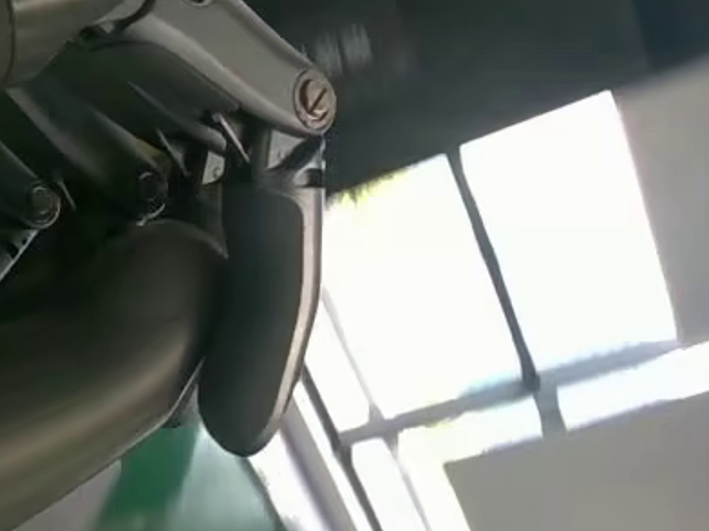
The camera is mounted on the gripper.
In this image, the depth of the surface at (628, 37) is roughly thirty-six centimetres.
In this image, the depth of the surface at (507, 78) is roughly thirty-seven centimetres.
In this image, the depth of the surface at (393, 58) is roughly thirty-seven centimetres.
